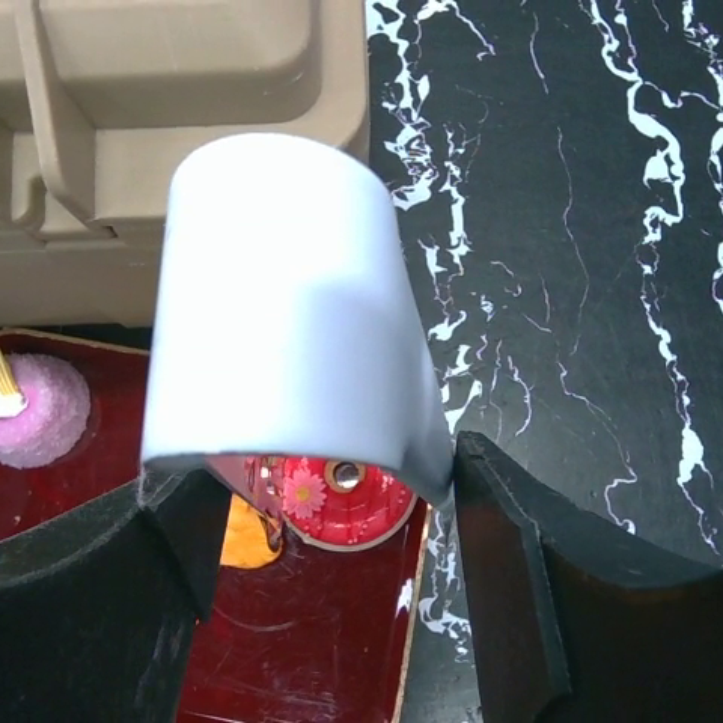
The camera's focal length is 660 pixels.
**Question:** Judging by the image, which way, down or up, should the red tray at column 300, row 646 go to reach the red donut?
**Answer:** up

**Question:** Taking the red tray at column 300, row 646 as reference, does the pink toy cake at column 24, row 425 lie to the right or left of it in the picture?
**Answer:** left

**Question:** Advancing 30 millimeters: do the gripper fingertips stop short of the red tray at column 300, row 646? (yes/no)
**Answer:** No

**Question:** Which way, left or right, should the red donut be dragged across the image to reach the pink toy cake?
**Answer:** left

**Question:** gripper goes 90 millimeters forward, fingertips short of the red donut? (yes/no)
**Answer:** No

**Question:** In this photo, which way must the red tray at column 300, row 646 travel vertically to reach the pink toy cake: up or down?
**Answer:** up

